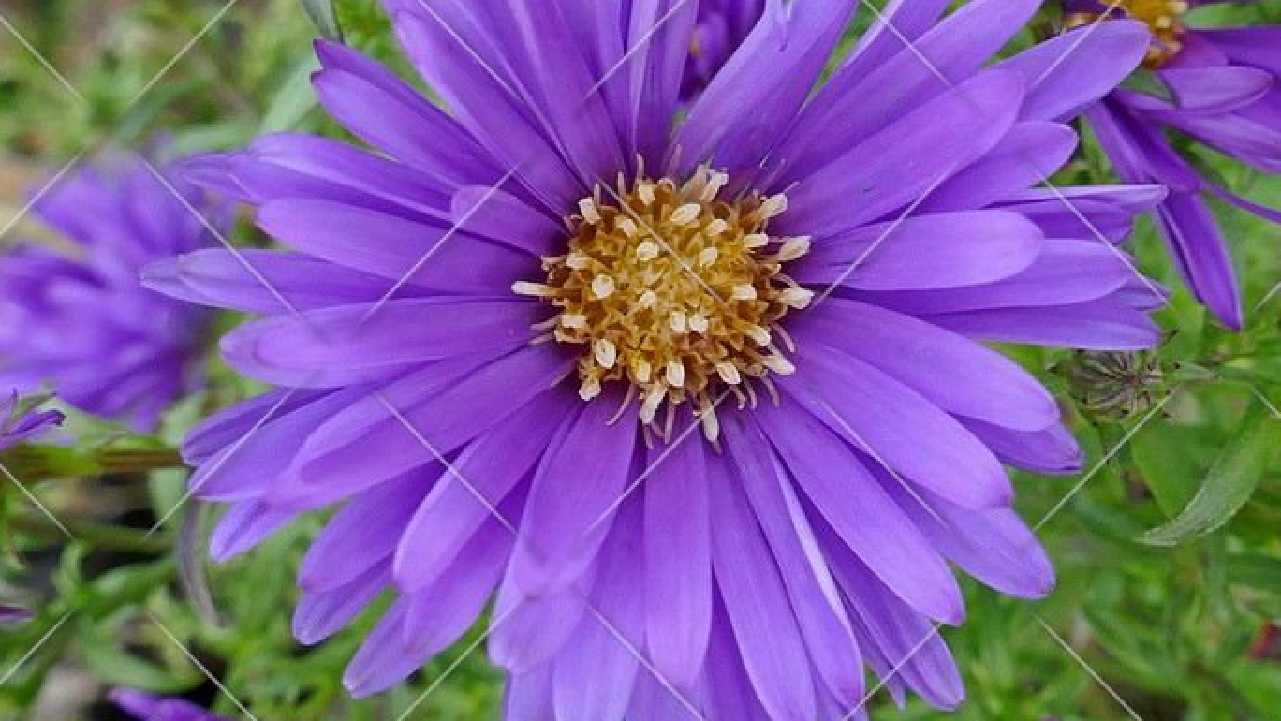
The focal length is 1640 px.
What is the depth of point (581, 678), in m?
0.064
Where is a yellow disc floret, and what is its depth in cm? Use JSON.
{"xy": [673, 294], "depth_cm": 7.3}
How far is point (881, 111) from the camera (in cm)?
6.7
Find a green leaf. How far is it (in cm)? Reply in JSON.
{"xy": [1223, 482], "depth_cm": 6.9}
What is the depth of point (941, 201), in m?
0.066
